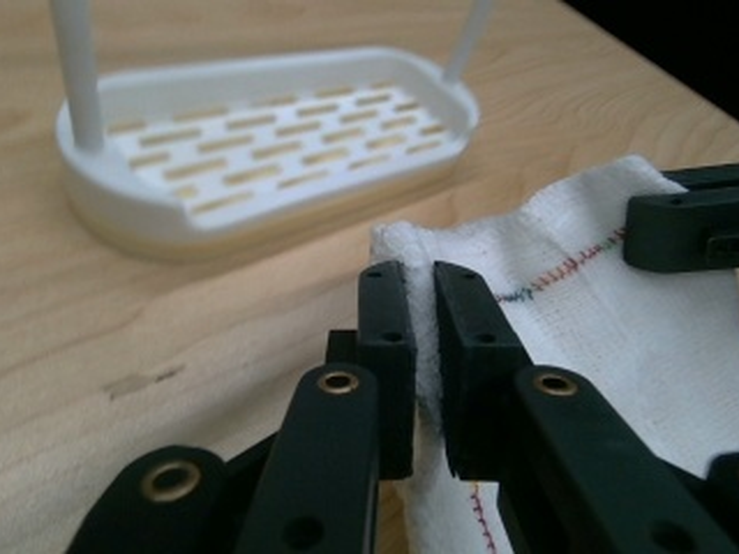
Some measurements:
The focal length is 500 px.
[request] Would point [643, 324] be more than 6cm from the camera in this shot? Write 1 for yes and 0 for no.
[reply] 1
